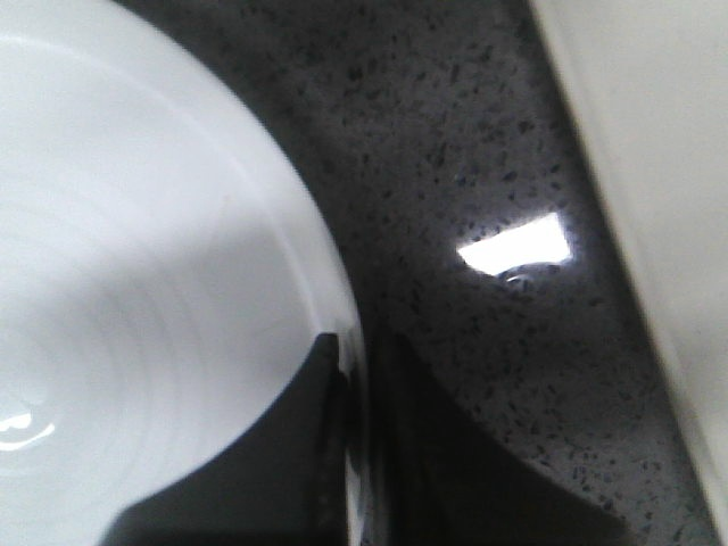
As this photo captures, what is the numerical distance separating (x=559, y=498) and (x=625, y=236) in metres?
0.072

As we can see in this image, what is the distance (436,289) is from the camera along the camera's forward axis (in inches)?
4.91

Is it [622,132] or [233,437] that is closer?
[622,132]

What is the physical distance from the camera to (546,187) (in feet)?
0.394

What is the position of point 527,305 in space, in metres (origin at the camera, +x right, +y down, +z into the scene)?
(0.036, 0.013, 0.124)

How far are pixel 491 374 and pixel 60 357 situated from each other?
10.3 centimetres

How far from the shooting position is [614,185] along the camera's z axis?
0.387 feet

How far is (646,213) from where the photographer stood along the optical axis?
0.117 m

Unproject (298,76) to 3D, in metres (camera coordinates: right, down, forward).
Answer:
(-0.014, -0.036, 0.119)

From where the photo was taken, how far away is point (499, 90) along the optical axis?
0.118m

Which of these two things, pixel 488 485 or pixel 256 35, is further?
pixel 256 35

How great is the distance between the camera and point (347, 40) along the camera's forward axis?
0.387 feet

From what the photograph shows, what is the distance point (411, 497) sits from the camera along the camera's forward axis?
75mm

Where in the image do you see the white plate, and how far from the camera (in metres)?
[126, 286], 0.133 metres

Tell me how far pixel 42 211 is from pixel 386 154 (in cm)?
8.1

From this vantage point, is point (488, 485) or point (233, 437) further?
point (233, 437)

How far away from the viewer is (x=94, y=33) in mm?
123
